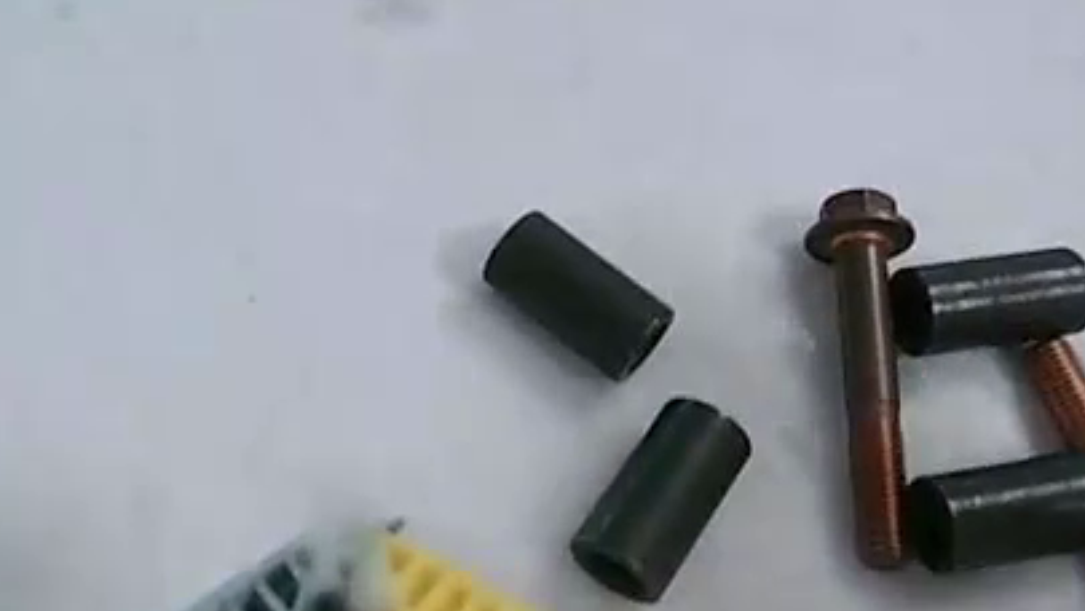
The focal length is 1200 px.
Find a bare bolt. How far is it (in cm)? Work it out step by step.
Location: (869, 373)
Edge pixels: (854, 544), (860, 191)
Apparent size = √((860 - 854)² + (544 - 191)²) = 353 px
Actual size ≈ 6.9 cm
Depth = focal length × actual size / apparent size = 1200 × 6.9 / 353 = 23.5 cm
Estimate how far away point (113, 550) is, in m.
0.210
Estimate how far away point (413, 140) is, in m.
0.264
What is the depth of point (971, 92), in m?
0.279
